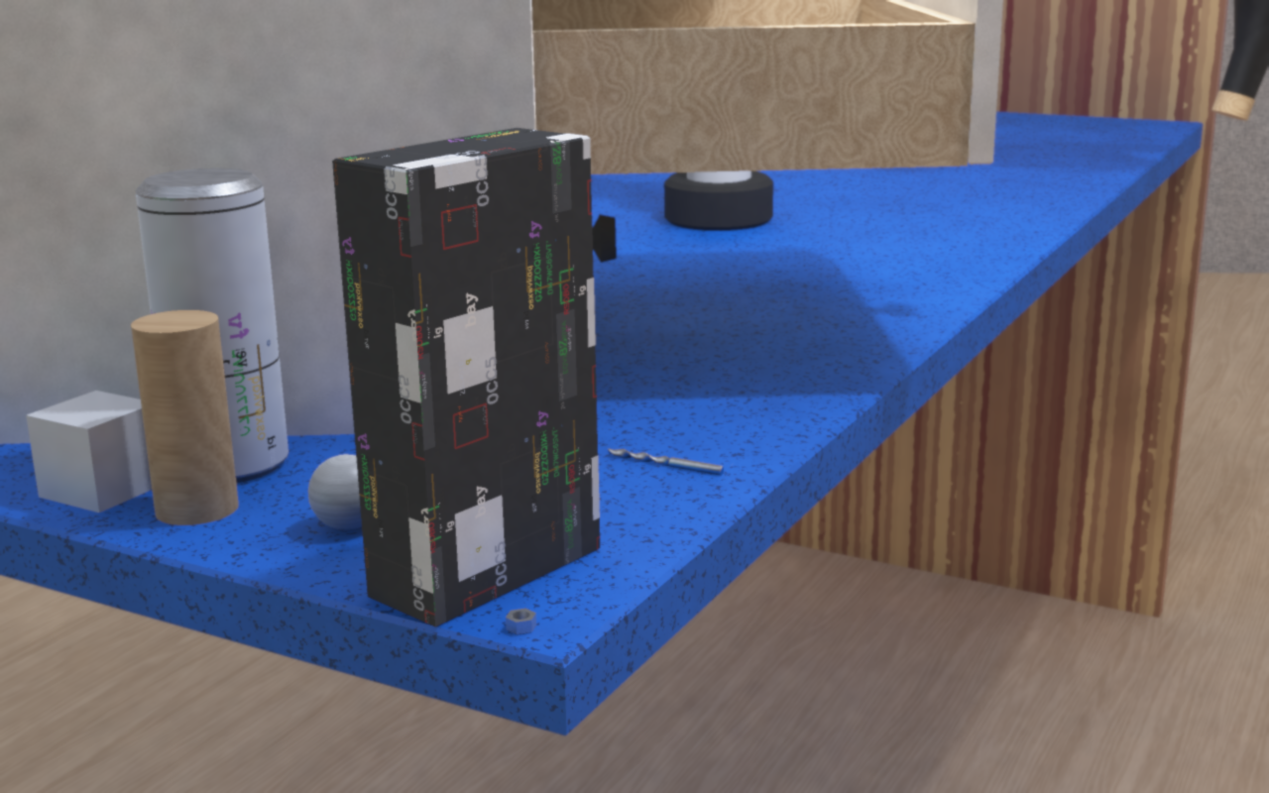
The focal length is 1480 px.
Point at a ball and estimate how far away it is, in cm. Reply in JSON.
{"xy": [336, 493], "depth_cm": 59.5}
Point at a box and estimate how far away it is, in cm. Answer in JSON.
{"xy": [471, 364], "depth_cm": 51.5}
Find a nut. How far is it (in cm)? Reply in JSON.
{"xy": [520, 621], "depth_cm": 52.1}
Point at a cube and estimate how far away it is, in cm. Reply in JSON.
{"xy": [90, 451], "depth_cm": 62.5}
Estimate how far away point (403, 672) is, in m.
0.541
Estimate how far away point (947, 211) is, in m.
1.202
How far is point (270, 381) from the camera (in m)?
0.660
